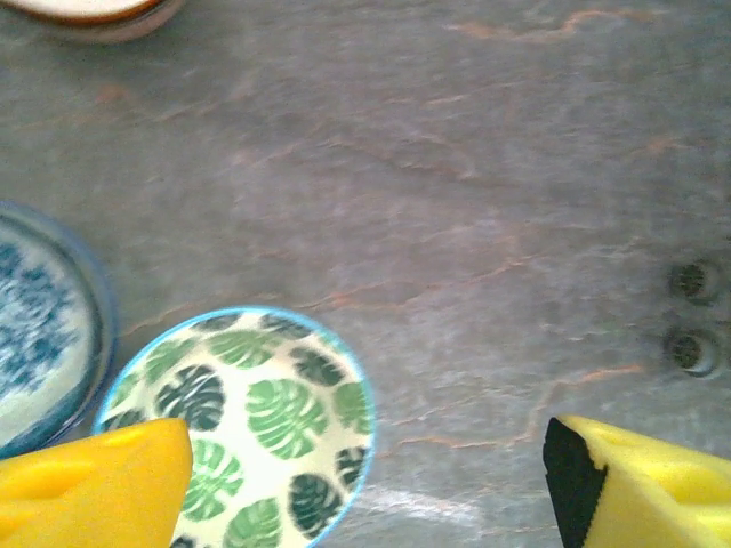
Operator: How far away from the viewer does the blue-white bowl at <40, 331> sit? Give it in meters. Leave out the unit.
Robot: 0.230
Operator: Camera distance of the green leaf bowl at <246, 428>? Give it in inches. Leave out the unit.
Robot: 9.5
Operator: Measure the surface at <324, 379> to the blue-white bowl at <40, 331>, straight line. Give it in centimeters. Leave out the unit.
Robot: 14.9
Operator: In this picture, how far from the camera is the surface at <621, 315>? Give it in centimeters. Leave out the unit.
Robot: 33.2
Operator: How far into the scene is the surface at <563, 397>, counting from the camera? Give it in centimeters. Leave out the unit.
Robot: 32.1
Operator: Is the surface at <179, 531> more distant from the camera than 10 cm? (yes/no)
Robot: Yes.
